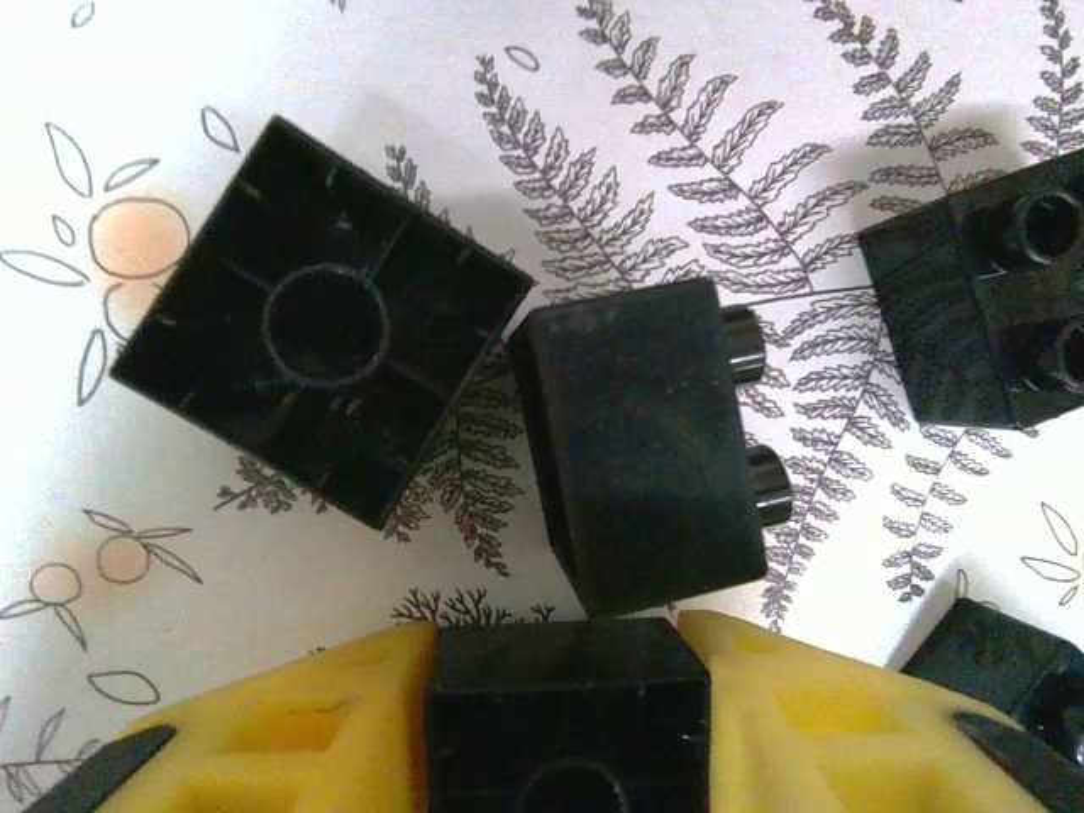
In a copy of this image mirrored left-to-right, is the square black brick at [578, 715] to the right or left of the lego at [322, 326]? left
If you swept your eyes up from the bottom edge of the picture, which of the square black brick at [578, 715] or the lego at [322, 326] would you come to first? the square black brick
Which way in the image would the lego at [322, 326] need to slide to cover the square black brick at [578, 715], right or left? right
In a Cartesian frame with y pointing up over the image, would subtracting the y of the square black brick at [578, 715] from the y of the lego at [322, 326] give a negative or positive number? positive
